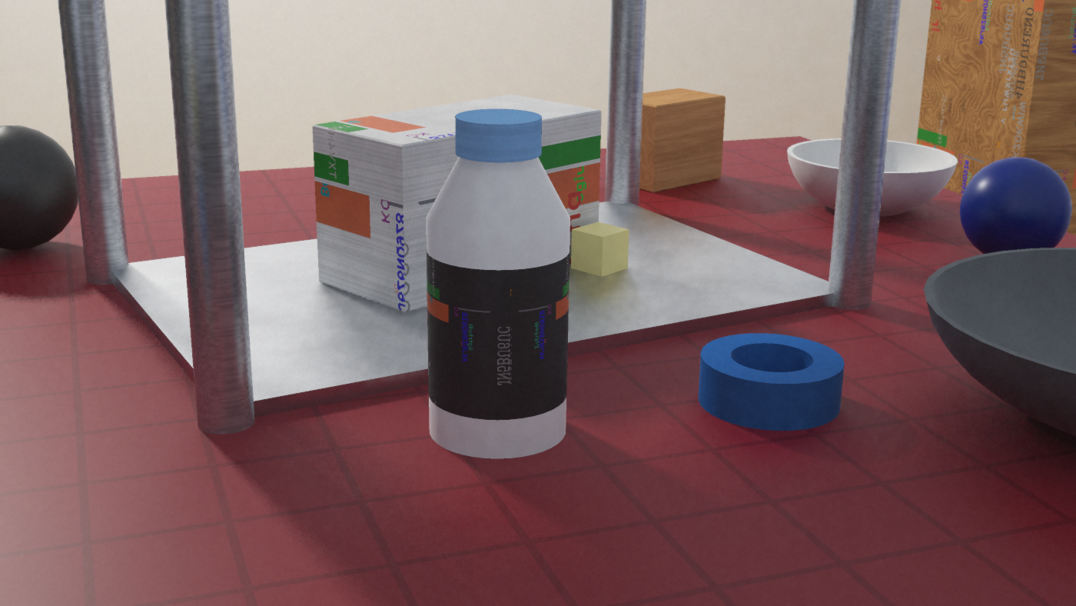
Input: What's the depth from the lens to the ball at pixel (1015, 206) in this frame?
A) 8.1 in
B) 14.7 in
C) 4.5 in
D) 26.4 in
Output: D
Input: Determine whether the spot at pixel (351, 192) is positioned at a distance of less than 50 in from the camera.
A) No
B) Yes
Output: B
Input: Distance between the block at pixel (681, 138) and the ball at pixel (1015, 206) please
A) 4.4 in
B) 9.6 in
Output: B
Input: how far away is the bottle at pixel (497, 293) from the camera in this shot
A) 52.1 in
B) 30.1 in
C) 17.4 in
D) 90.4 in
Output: C
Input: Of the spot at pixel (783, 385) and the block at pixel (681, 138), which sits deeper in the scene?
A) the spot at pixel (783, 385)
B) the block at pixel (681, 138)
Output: B
